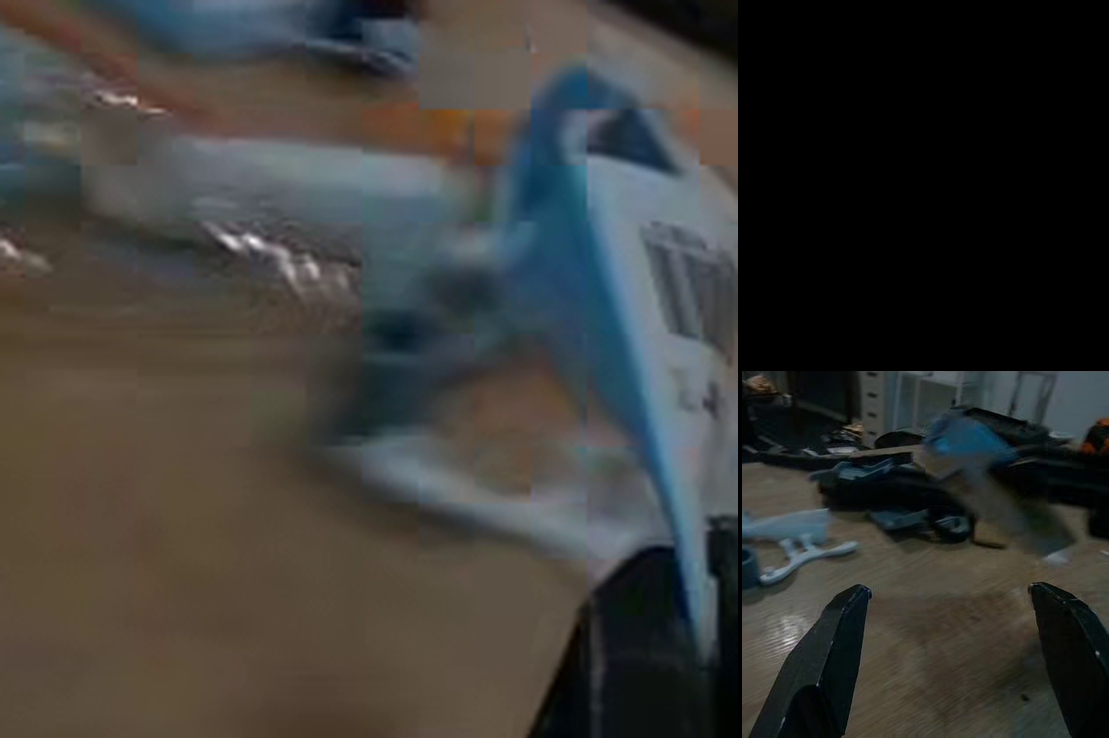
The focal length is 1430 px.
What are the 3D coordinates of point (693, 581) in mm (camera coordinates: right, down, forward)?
(21, 14, 92)

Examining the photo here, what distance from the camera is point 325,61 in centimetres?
55.8

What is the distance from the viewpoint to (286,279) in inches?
16.22

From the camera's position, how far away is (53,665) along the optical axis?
291 millimetres

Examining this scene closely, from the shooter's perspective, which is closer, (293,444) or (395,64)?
(293,444)

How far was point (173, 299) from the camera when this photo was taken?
0.405 m

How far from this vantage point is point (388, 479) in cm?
34.9

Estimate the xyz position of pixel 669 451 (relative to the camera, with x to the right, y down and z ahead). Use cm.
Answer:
(2.2, 0.6, 10.4)

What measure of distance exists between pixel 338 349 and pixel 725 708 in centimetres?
31.4

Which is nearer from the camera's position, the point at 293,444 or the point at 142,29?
the point at 293,444

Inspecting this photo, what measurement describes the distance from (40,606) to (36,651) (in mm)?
13

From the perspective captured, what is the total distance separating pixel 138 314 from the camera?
0.400 metres

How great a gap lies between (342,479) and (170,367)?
2.47 inches

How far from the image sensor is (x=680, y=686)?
8.0 cm

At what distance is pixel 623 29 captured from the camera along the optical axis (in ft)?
2.259

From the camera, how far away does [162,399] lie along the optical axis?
37.2 cm

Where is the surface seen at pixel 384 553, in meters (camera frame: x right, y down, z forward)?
(0.004, 0.042, 0.329)

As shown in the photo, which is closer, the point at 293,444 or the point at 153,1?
the point at 293,444

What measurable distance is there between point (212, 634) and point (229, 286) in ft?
0.434
